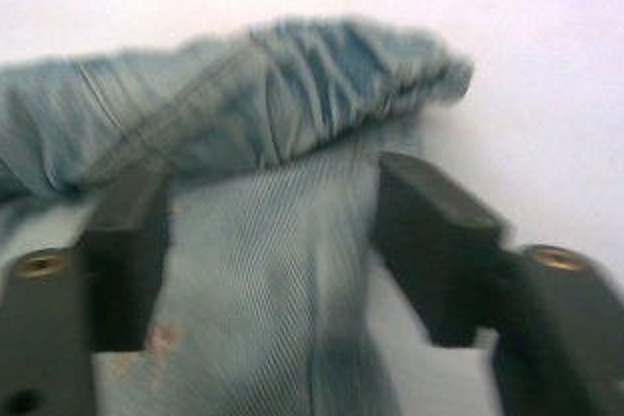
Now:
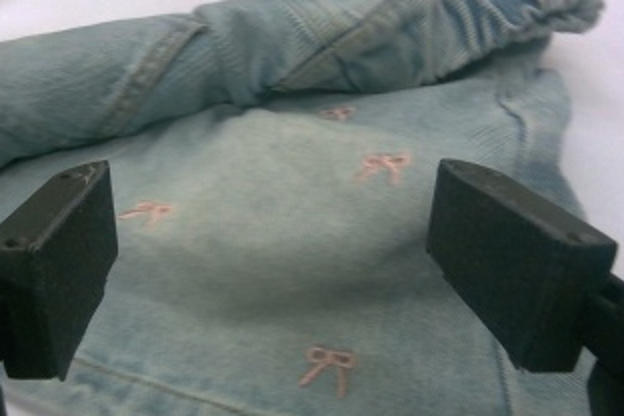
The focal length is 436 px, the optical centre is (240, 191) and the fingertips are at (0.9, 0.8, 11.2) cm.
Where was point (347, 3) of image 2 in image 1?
[153, 77]
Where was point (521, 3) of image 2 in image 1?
[373, 71]
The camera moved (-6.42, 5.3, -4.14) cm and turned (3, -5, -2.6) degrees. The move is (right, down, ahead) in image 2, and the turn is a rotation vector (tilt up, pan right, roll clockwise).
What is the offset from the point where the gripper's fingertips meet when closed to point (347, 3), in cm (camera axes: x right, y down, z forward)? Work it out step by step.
Match in image 1: (153, 77)
Lens distortion: small
With the camera's turn undone = (153, 77) rotated by (-3, 5, 2.6) degrees = (197, 100)
Shift in x = 197 − 347 = -150 px
Pixels from centre = 197 − 240 = -43 px
Depth = (focal length × move right − pixels from centre × move ahead) ÷ shift = (436 × (-6.42) − (-43) × (-4.14)) ÷ (-150) = (-2799.12 − 178.02) ÷ (-150) = -2977.14 ÷ (-150) = 19.8 cm
Right of the camera = (x − centre x) × depth ÷ focal length = (347 − 240) × 19.8 ÷ 436 = 4.9 cm
Down from the camera = (y − centre y) × depth ÷ focal length = (3 − 191) × 19.8 ÷ 436 = -8.5 cm
From the fingertips = (right, down, depth) − fingertips = (4.9, -8.5, 19.8) − (0.9, 0.8, 11.2) = (4.0, -9.3, 8.6) cm
If I closed now, would that point be between the fingertips? no
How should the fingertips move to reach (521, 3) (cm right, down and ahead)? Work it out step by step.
Match in image 1: (373, 71)
Lens distortion: small
With the camera's turn undone = (373, 71) rotated by (-3, 5, 2.6) degrees = (419, 99)
Shift in x = 419 − 521 = -102 px
Pixels from centre = 419 − 240 = 179 px
Depth = (focal length × move right − pixels from centre × move ahead) ÷ shift = (436 × (-6.42) − 179 × (-4.14)) ÷ (-102) = (-2799.12 − (-741.06)) ÷ (-102) = -2058.06 ÷ (-102) = 20.2 cm
Right of the camera ≈ 13.2 cm
Down from the camera ≈ -8.8 cm
From the fingertips = (right, down, depth) − fingertips = (13.2, -8.8, 20.2) − (0.9, 0.8, 11.2) = (12.3, -9.6, 9.0) cm
If I closed now, would that point be between the fingertips? no
